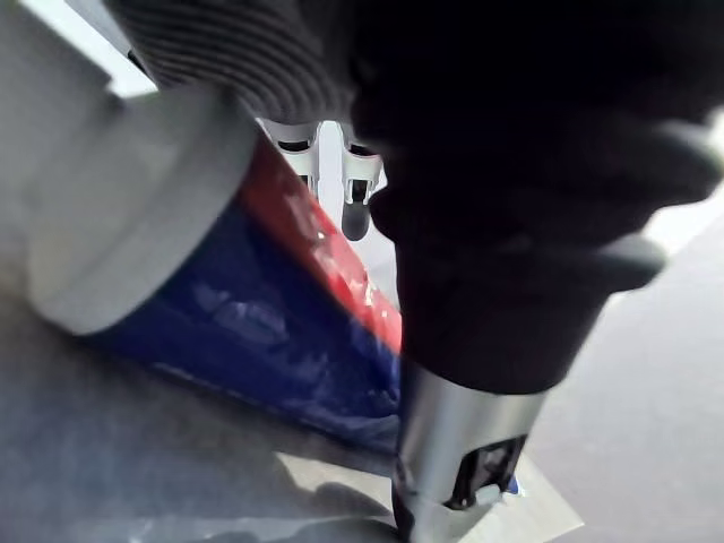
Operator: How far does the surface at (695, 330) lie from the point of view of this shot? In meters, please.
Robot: 0.823 meters
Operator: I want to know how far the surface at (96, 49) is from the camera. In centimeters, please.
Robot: 26.7 centimeters
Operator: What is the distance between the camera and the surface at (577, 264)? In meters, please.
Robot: 0.052 meters
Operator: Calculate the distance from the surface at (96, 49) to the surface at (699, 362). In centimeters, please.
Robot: 121.7 centimeters
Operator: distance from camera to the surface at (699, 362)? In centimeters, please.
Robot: 82.2 centimeters
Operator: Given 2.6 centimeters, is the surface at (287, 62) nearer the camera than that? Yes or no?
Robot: No
